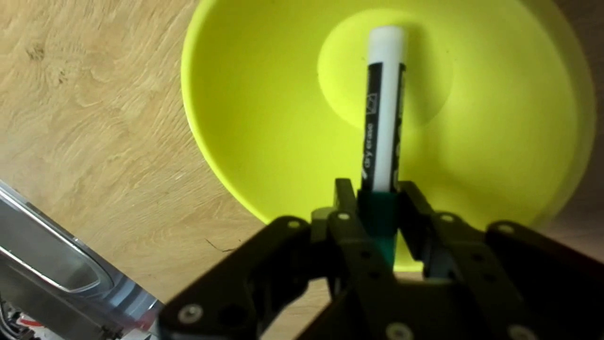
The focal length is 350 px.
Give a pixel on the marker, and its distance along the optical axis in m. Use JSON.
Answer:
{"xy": [381, 151], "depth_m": 0.158}

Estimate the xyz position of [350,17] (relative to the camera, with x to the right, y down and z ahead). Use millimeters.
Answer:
(24, -80, 180)

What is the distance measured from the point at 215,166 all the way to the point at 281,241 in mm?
94

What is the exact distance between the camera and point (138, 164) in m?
0.362

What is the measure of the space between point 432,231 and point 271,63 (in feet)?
0.416

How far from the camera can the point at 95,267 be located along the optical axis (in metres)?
0.629

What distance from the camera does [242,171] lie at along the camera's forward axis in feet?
0.653

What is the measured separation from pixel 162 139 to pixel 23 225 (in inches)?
18.90

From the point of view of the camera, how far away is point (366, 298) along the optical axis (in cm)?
7.8

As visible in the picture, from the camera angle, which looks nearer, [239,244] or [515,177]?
[515,177]

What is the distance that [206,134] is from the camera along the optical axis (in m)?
0.186

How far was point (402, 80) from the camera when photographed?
0.159m

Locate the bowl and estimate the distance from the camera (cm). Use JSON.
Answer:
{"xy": [264, 131], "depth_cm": 20.8}

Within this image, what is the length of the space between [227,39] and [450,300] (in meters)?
0.144

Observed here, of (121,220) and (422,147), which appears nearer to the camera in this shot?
(422,147)

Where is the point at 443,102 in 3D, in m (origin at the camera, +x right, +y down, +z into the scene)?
(0.076, -0.037, 0.190)

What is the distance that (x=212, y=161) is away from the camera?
19.1 cm

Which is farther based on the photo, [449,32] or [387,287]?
[449,32]

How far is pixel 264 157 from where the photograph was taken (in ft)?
0.679
